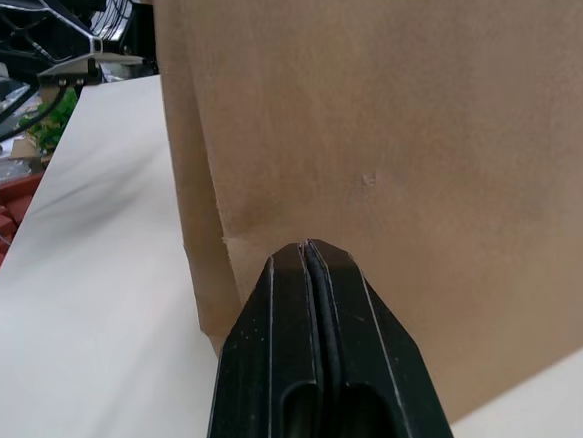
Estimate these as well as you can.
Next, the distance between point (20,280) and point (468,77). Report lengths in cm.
28.6 cm
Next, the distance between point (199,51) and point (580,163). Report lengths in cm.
11.2 cm
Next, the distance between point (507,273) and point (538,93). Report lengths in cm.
5.5 cm
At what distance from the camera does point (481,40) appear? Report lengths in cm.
10.1 cm
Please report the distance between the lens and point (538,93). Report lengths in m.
0.109 m
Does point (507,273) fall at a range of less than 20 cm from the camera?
yep
